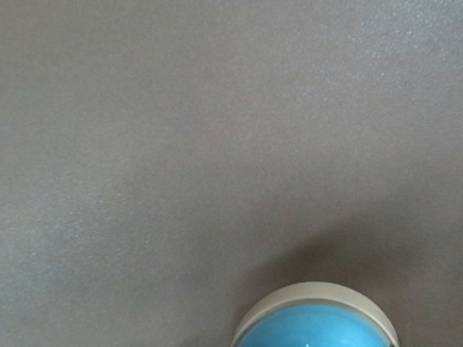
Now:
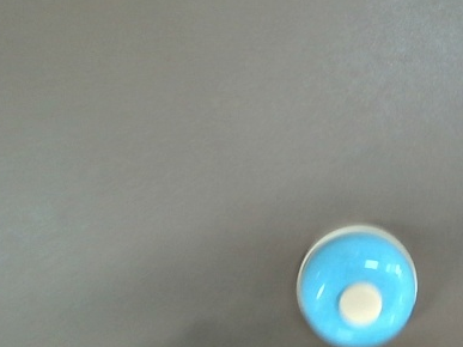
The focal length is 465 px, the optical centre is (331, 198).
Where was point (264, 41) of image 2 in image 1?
out of view
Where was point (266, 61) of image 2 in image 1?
out of view
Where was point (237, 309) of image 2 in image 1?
[435, 293]
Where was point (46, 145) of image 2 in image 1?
[100, 82]
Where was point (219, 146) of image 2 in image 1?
[382, 42]
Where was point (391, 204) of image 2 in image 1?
out of view
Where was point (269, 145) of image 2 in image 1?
[462, 29]
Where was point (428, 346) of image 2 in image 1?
out of view
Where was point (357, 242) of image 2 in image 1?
out of view
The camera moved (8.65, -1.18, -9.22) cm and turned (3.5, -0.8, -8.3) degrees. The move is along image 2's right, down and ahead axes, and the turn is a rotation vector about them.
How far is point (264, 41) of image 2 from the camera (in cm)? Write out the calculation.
Same point in image 1: out of view, so can't triangulate
Depth by eye ≈ 24.4 cm
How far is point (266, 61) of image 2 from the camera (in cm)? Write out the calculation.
Same point in image 1: out of view, so can't triangulate
Depth by eye ≈ 24.5 cm
